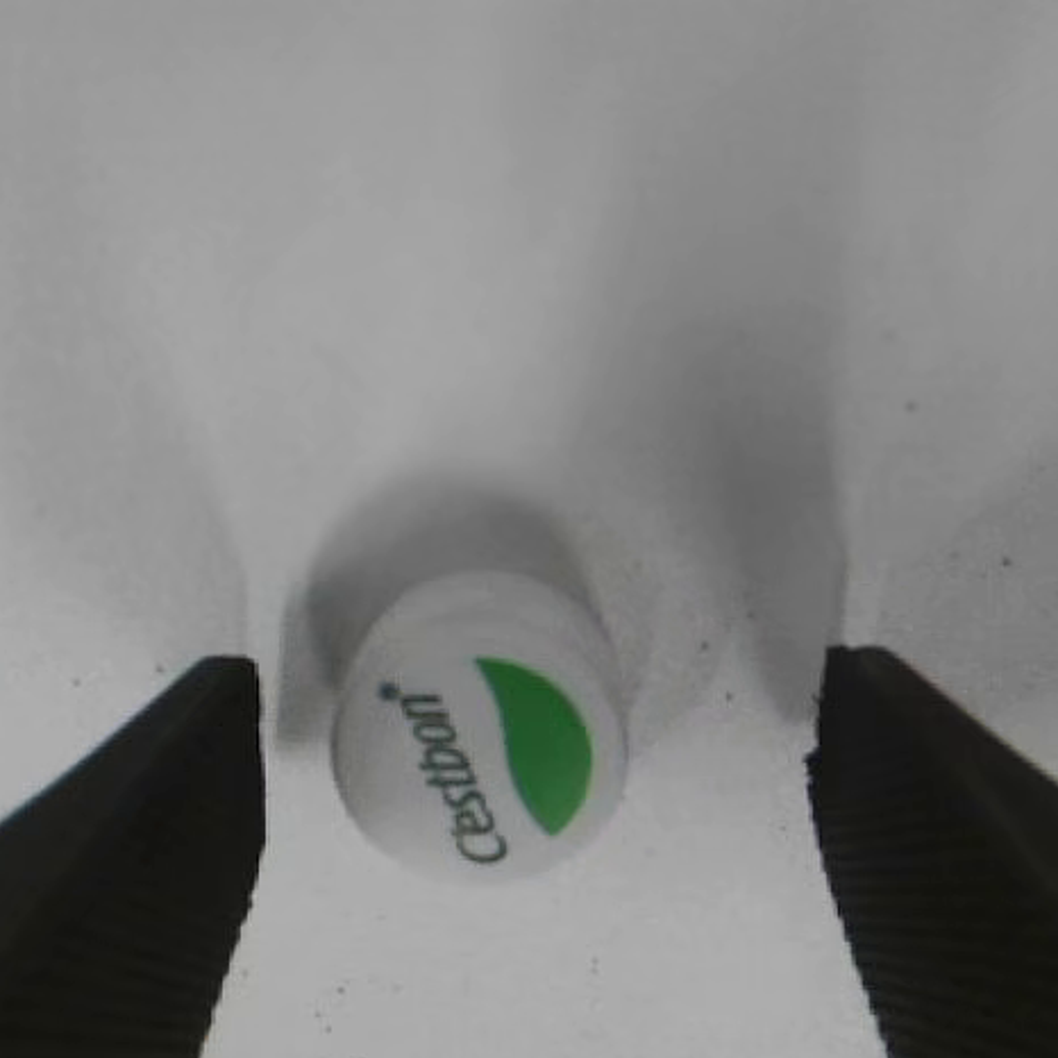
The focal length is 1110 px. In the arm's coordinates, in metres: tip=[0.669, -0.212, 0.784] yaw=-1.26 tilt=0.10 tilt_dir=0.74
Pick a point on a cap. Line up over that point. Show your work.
Cap: pixel (480, 748)
Going straight down, the gripper lands at: (544, 736)
Error right in the image ≈ -0.006 m
Error up in the image ≈ 0.005 m
Image right, in the arm's axes = (cos(yaw), sin(yaw)) = (cos(-1.26), sin(-1.26)) = (0.306, -0.952)
Image up, in the arm's axes = (-sin(yaw), cos(yaw)) = (0.952, 0.306)
Move = error right × image right + error up × image up = -0.006 × (0.306, -0.952) + 0.005 × (0.952, 0.306) = (0.003, 0.007) m
New position = tip + move = (0.669, -0.212) + (0.003, 0.007) = (0.672, -0.205) m
Length of the move = √(0.003² + 0.007²) = 0.008 m
Lined up before the move (within 0.02 m)? 0.008 < 0.02, so yes
